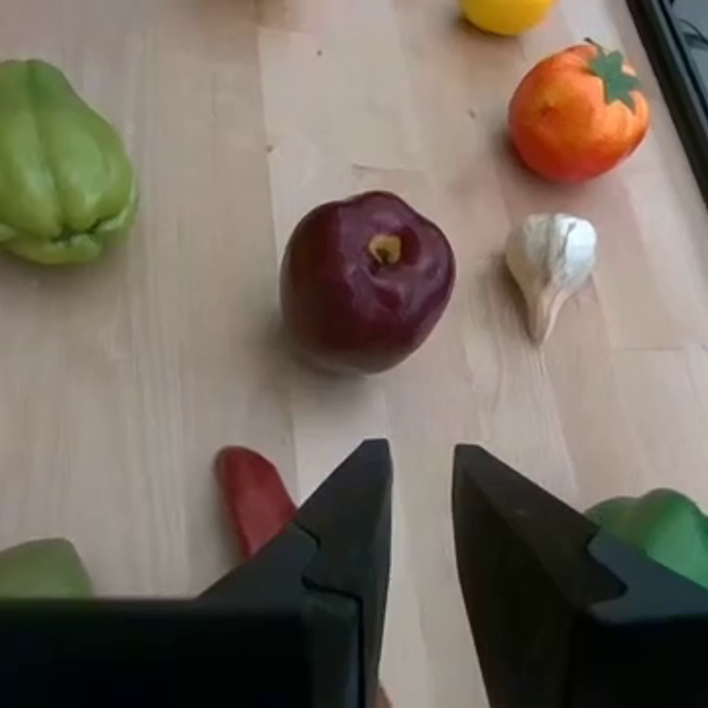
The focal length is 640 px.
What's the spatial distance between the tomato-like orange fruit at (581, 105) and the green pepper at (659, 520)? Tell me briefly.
Around 22.7 centimeters.

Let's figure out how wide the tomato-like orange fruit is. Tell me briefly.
Maybe 7.8 centimeters.

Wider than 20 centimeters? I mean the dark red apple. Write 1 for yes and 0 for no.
0

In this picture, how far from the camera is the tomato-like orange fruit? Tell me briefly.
Estimated at 35.1 centimeters.

